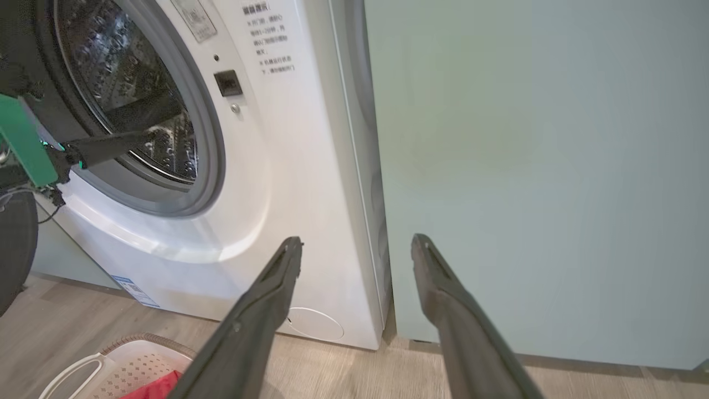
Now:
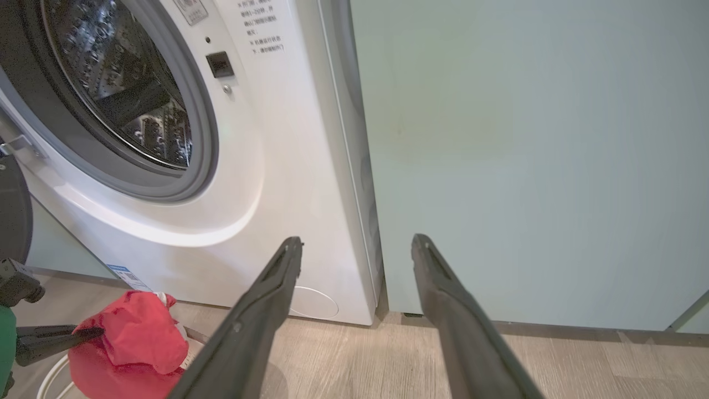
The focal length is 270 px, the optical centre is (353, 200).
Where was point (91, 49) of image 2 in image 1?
[104, 60]
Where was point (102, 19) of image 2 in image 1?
[116, 31]
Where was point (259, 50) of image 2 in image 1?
[269, 70]
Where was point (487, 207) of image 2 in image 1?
[506, 237]
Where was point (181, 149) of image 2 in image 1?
[191, 161]
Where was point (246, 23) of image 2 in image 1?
[255, 42]
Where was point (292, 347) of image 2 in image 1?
[295, 369]
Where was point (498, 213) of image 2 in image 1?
[518, 243]
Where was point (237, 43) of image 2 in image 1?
[246, 62]
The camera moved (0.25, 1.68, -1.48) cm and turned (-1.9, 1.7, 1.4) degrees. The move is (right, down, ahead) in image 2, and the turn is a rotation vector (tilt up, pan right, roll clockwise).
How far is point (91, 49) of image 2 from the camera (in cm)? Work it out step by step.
In image 1: (104, 60)
Lens distortion: too large to triangulate
Depth by eye ~ 47.7 cm
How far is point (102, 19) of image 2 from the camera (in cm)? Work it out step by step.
In image 1: (116, 31)
Lens distortion: too large to triangulate
Depth by eye ~ 48.3 cm
